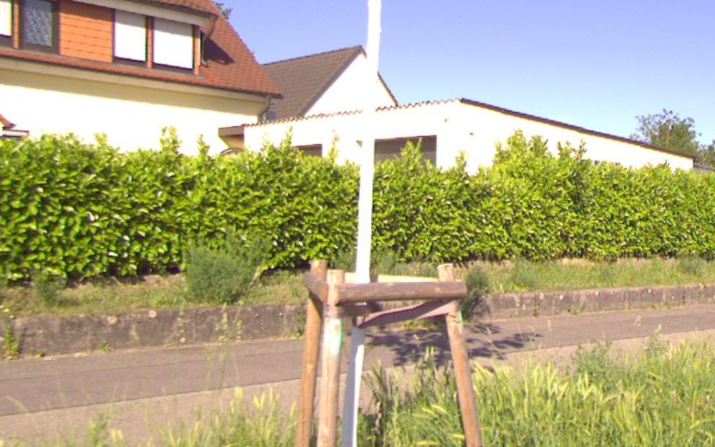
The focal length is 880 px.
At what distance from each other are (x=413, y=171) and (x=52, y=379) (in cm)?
649

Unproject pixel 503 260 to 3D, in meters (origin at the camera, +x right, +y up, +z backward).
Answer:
(2.32, -0.57, -13.76)

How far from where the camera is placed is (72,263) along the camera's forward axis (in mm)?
9537

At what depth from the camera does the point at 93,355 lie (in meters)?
8.15

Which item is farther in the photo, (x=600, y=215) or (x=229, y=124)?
(x=229, y=124)

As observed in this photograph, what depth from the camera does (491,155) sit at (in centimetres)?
1568

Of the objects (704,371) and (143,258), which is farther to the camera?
(143,258)

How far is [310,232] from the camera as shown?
442 inches

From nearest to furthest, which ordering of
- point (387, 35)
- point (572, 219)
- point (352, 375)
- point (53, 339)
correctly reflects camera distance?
point (387, 35), point (352, 375), point (53, 339), point (572, 219)

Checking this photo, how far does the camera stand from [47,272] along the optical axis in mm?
9359

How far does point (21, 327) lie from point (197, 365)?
1.64m

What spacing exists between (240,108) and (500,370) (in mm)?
15285

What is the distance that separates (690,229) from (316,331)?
14.5 metres

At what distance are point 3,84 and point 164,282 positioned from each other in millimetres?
10516

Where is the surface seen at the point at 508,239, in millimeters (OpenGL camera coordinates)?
(2404, -245, -13763)

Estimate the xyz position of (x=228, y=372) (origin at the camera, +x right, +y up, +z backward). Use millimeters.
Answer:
(-986, -1132, -7148)

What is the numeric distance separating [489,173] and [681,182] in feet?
17.4

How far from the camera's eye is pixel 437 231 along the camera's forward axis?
41.4 feet

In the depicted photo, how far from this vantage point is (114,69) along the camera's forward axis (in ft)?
63.7

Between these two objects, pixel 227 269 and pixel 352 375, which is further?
pixel 227 269

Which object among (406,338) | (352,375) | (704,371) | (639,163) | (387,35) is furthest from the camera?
(639,163)

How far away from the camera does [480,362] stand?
26.4 feet

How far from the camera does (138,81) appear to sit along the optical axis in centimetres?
2005
